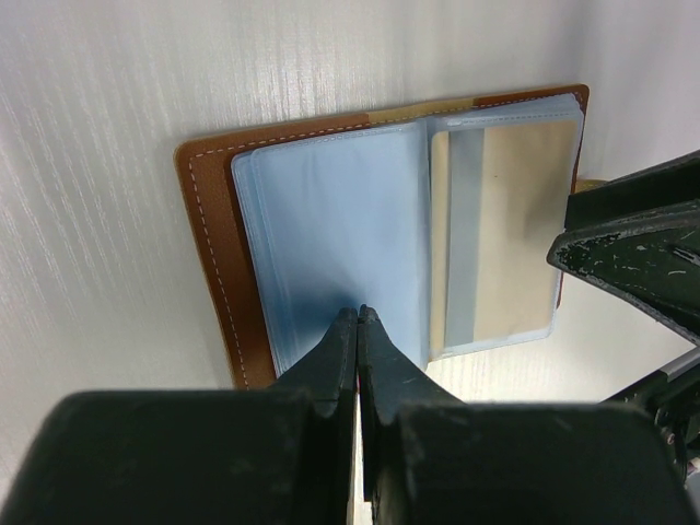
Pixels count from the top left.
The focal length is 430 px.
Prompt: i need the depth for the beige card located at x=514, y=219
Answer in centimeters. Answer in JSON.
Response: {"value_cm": 16.3}

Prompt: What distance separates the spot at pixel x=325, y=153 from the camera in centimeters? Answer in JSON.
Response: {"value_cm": 12.4}

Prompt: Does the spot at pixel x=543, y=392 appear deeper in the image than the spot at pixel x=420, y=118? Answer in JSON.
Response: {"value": true}

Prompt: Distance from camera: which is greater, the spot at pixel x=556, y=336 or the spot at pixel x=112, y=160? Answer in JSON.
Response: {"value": "spot at pixel x=556, y=336"}

